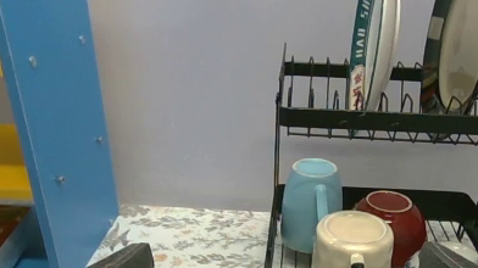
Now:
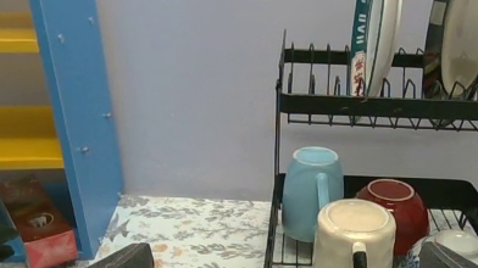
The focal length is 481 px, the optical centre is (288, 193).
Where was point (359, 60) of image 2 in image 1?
[358, 73]
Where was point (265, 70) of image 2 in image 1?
[265, 81]
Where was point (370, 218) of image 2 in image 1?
[368, 230]
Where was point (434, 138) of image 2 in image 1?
[432, 150]
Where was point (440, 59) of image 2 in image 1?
[438, 73]
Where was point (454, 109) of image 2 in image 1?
[451, 123]
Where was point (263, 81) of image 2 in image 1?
[264, 92]
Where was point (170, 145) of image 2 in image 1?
[170, 155]
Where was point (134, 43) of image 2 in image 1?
[136, 55]
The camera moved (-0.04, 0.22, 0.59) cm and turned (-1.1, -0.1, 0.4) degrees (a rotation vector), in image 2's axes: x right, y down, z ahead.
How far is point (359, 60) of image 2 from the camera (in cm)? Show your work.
Match in image 1: (358, 73)
Lens distortion: small
Without the rotation = (358, 73) rotated by (1.1, 0.1, -0.4) degrees = (358, 63)
Shift in y = 63 - 60 = 3 px, too small to triangulate
Depth by eye ≈ 56.7 cm
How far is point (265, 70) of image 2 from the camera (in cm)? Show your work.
Match in image 1: (265, 81)
Lens distortion: small
Without the rotation = (265, 81) rotated by (1.1, 0.1, -0.4) degrees = (265, 71)
Shift in y = 71 - 70 = 1 px, too small to triangulate
Depth by eye ≈ 67.0 cm
